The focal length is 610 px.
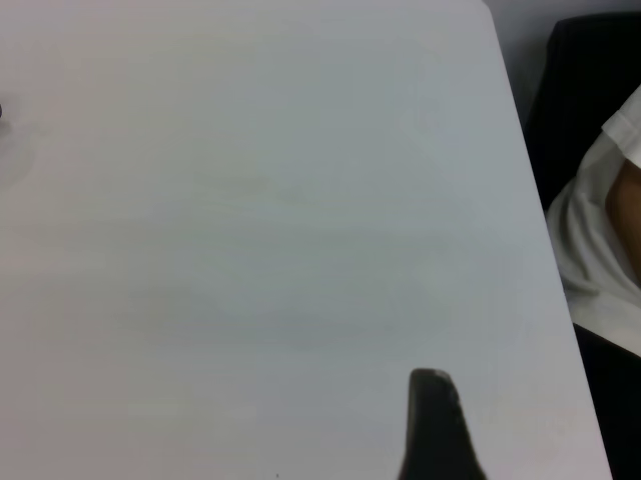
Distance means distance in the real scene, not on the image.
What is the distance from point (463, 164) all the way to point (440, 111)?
7.0cm

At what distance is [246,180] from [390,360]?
21.3 cm

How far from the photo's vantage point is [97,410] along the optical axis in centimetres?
45.4

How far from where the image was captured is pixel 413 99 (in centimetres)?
64.2

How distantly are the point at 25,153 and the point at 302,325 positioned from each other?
0.997 ft

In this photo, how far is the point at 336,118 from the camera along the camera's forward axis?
2.034 feet

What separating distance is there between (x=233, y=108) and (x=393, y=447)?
1.173ft

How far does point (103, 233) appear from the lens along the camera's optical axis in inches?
20.85

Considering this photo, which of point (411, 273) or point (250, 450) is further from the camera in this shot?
point (411, 273)

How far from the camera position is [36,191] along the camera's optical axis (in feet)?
1.789

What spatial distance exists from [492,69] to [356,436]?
0.432 meters

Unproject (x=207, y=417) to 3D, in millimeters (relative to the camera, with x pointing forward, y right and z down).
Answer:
(458, -80, 129)

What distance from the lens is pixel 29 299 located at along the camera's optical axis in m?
0.493

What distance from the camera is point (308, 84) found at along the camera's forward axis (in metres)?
0.640

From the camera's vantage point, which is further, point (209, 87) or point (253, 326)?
point (209, 87)

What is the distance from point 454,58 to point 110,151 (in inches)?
14.96

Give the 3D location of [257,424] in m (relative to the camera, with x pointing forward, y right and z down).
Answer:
(0.458, -0.043, 0.135)

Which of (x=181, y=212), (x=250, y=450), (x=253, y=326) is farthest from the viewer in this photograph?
(x=181, y=212)

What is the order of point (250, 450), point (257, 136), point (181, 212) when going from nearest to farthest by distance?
point (250, 450) → point (181, 212) → point (257, 136)

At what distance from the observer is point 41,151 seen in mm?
567

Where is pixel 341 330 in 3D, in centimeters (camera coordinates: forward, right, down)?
(50.2, 2.1, 7.1)

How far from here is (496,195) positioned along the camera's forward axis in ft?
1.927

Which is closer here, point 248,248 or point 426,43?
point 248,248
